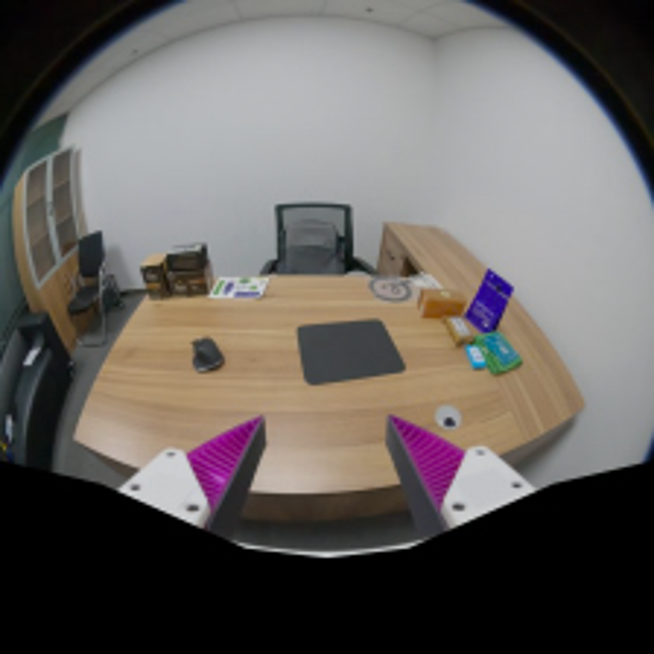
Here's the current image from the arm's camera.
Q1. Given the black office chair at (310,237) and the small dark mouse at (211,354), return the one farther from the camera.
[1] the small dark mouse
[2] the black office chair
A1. 2

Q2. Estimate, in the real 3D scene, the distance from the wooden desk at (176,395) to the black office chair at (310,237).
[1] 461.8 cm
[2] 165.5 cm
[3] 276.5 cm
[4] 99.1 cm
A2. 4

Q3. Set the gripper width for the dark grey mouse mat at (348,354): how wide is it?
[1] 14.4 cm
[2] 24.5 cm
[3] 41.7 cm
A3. 2

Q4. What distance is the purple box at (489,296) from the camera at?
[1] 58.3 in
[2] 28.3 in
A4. 2

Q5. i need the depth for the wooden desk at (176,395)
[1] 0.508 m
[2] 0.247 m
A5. 1

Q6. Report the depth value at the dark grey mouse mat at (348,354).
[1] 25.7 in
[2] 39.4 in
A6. 1

